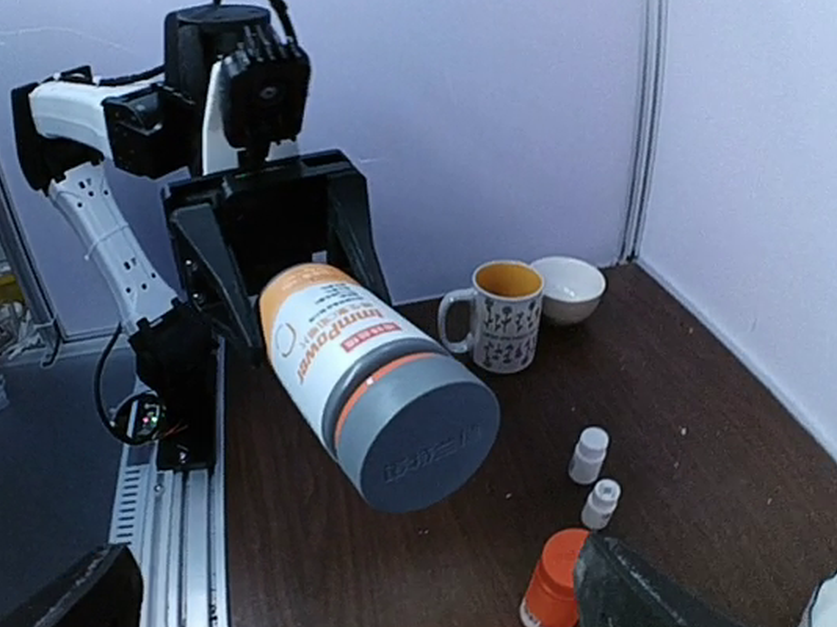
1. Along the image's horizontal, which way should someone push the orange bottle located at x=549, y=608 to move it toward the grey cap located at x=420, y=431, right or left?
left
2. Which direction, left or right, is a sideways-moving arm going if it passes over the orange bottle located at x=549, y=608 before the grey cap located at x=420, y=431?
left
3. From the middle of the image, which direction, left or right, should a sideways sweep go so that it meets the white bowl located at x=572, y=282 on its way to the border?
right
